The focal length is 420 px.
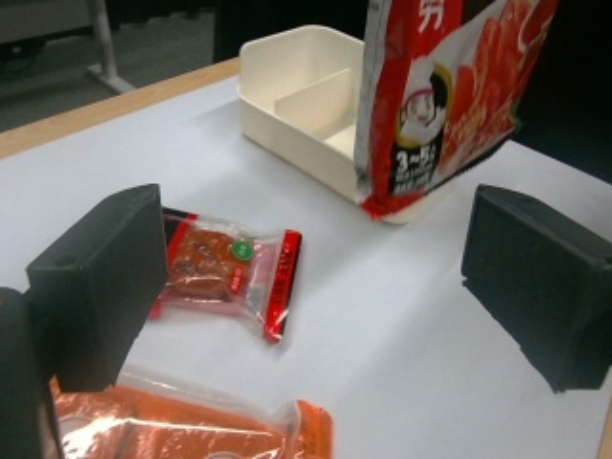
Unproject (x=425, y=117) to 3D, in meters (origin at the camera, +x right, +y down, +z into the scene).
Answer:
(0.057, -0.053, 0.200)

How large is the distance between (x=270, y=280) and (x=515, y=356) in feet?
0.609

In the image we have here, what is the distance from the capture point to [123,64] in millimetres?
1921

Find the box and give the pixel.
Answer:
(287,106)

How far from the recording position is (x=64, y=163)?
1.261ft

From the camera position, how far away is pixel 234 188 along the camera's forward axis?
0.394m

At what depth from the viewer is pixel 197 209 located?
366 mm

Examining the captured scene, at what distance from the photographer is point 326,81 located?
45.0 cm

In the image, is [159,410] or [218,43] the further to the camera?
[218,43]

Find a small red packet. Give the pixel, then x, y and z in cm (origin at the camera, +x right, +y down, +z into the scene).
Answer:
(232, 274), at (-5.2, 3.2, 29.2)

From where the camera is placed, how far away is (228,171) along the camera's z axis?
1.351 feet

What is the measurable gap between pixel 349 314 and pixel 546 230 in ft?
0.788

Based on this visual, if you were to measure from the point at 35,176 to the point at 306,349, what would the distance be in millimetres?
289

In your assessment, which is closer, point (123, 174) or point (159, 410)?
point (159, 410)

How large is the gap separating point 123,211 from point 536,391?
0.303m

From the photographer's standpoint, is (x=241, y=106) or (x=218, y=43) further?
(x=218, y=43)

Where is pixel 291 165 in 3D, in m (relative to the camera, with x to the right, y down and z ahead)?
(-0.016, -0.067, 0.433)

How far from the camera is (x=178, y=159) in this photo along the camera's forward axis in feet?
1.357

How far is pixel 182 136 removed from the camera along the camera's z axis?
0.444 meters
